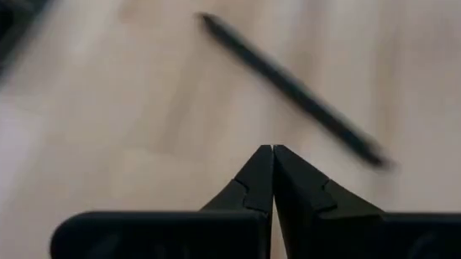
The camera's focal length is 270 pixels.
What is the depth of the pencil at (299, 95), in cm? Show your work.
True size ≈ 15.0 cm
Opposite edges: (200, 13), (385, 165)
Size in pixels = √((385 - 200)² + (165 - 13)²) = 239 px
Depth = focal length × true size / size in pixels = 270 × 15.0 / 239 = 16.9 cm
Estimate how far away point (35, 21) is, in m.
0.175
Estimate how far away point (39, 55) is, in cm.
17.1
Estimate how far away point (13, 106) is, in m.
0.157
